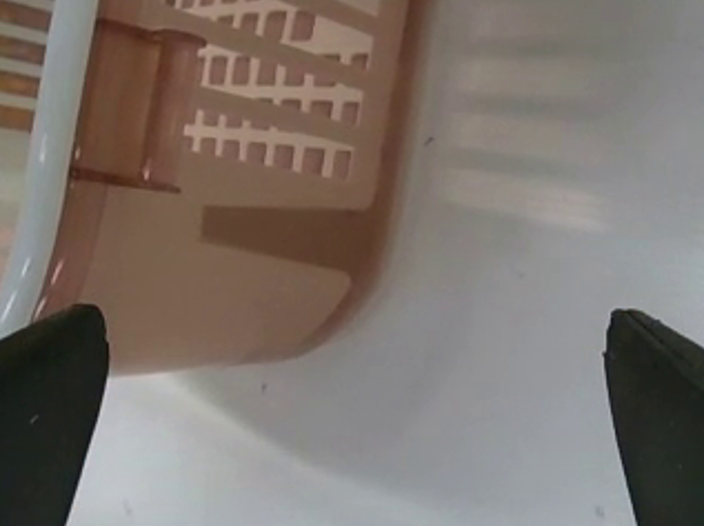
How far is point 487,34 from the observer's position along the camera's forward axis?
343mm

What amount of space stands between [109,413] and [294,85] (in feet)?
0.97

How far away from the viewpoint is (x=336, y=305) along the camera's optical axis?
1.207 feet

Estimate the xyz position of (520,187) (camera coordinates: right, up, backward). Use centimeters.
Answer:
(6.3, 2.9, -32.5)

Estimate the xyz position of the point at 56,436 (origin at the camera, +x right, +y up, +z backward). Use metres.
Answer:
(-0.043, -0.025, -0.131)

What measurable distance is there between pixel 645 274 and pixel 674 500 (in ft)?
0.59

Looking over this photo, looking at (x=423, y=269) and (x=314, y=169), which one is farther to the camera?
(x=423, y=269)

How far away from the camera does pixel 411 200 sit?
36.5 cm

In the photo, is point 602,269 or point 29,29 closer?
point 602,269

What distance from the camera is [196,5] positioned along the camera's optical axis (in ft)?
0.88

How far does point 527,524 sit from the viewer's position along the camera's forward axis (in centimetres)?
30.9

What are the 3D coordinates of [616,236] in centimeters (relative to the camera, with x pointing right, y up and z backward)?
(9.0, 0.9, -29.3)

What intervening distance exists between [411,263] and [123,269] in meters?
0.13

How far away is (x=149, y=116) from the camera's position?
246mm

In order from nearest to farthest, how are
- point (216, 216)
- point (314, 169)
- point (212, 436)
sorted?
point (216, 216)
point (314, 169)
point (212, 436)

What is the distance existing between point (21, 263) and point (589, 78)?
0.650 feet

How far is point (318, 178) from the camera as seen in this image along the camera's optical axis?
333 mm

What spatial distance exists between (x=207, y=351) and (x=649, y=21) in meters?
0.20

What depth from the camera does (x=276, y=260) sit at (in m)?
0.33

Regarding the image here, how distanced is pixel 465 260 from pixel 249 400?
5.78 inches

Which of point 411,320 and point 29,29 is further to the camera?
point 29,29

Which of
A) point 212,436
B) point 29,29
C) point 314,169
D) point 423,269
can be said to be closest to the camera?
point 314,169

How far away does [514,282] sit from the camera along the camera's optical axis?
32.3 cm
